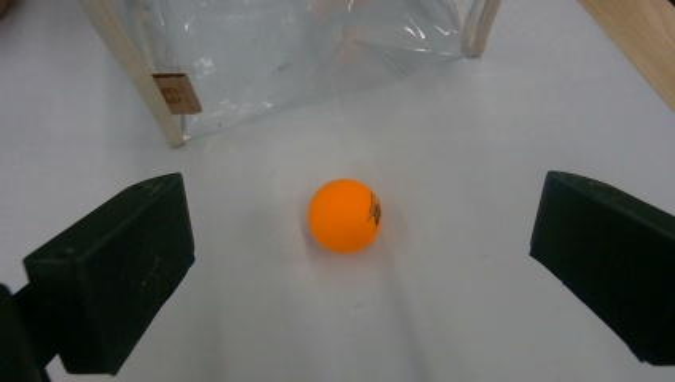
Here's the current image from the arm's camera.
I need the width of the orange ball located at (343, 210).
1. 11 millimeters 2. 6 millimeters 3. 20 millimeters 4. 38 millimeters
4. 38 millimeters
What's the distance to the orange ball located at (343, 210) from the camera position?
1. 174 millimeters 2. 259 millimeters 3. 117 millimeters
1. 174 millimeters
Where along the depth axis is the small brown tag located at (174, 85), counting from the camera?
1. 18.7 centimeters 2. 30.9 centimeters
1. 18.7 centimeters
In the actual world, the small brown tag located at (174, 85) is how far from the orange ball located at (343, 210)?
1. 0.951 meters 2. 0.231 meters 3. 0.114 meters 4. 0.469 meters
3. 0.114 meters
